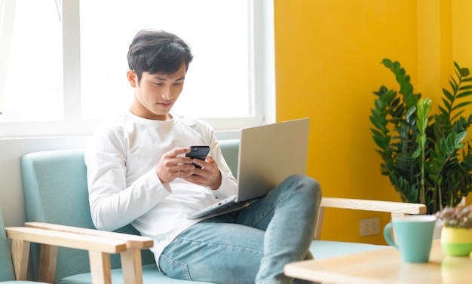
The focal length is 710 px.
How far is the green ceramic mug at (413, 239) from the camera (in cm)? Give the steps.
Endpoints: (383, 234), (433, 234)
Physical size ~ 11.3 cm
Apparent size = 433 - 383 = 50 px
Depth = focal length * physical size / apparent size = 710 * 11.3 / 50 = 160.5 cm
